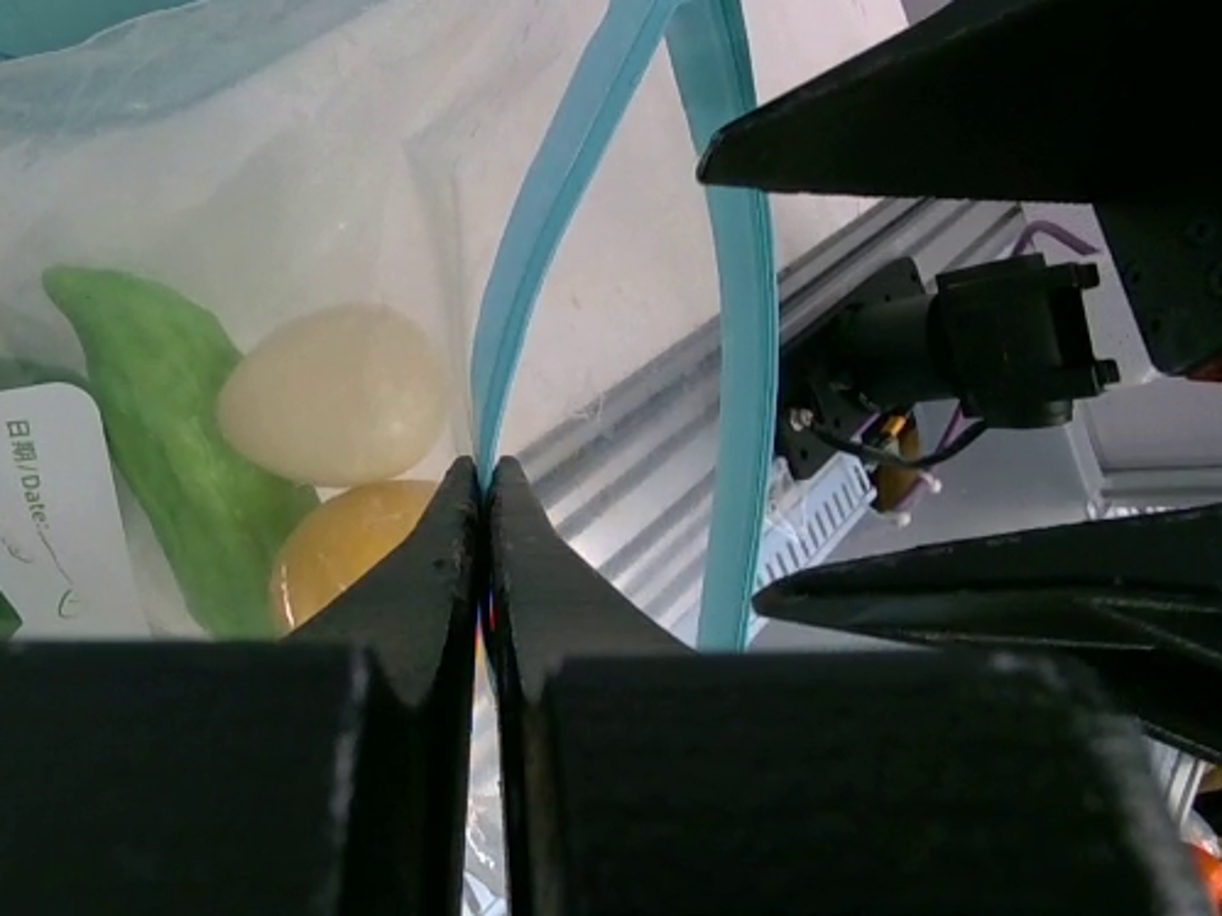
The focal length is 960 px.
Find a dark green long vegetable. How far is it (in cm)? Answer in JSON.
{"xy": [160, 353], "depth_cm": 26.4}
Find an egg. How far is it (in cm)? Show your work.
Pixel: (363, 522)
Endpoints: (270, 600), (410, 481)
Span in the image = √((410 − 270)² + (600 − 481)²) = 184 px
Real span ≈ 5.0 cm
Depth = focal length × real span / span in the image = 960 × 5.0 / 184 = 26.1 cm
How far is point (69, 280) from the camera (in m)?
0.289
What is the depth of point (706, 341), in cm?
51.5
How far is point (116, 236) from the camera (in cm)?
31.0
